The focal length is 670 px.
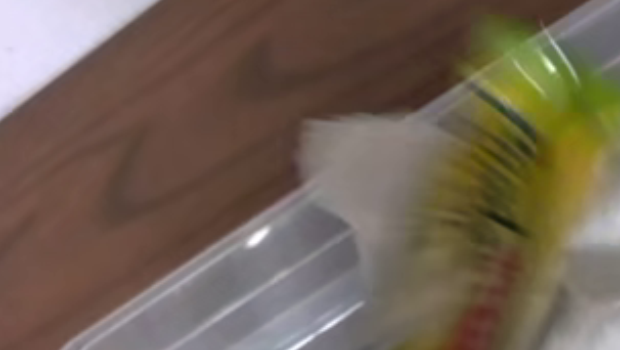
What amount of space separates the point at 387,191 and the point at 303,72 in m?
0.13

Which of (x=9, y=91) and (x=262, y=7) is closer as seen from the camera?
(x=262, y=7)

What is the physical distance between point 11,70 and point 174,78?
88 mm

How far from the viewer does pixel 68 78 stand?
0.39 metres

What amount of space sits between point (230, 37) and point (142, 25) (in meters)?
0.06

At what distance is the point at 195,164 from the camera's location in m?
0.34

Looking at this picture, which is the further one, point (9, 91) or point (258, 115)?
point (9, 91)

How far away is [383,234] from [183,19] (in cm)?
19.3

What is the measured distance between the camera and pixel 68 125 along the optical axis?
0.37 meters

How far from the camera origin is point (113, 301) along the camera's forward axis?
1.070ft

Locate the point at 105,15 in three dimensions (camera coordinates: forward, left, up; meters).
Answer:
(0.379, 0.108, 0.085)

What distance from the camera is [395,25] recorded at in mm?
328

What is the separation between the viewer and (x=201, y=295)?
0.30 m

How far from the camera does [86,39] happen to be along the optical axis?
384 millimetres

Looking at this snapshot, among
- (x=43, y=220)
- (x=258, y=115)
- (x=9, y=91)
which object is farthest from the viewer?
(x=9, y=91)

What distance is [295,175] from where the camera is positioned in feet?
1.04

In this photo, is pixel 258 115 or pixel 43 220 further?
pixel 43 220

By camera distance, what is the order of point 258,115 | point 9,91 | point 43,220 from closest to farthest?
point 258,115, point 43,220, point 9,91

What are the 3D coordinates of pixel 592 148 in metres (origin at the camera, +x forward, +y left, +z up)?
(0.235, -0.105, 0.010)

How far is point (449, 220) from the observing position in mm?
241

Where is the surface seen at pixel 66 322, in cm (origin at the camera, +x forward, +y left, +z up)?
(33.1, 11.5, -7.1)

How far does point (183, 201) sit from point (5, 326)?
10.7 centimetres

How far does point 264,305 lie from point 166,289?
52 millimetres
